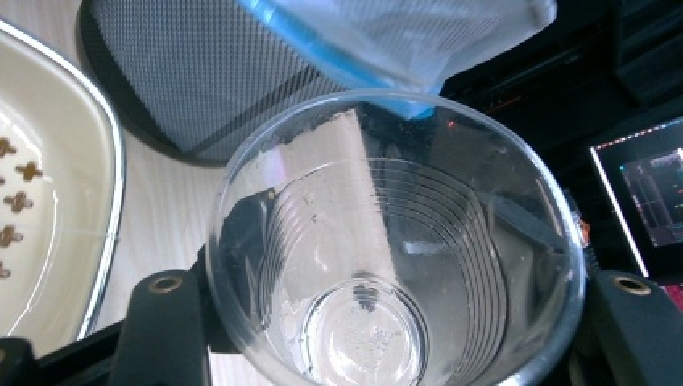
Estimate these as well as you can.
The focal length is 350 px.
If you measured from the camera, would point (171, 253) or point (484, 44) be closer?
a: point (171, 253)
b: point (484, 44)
b: point (484, 44)
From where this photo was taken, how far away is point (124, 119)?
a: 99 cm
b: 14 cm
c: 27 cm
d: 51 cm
c: 27 cm
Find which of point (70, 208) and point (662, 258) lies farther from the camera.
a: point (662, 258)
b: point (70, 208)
a: point (662, 258)
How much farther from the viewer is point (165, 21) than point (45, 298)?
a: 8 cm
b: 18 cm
a: 8 cm
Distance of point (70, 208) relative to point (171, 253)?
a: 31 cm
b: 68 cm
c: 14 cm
c: 14 cm
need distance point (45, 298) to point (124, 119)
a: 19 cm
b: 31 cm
a: 19 cm
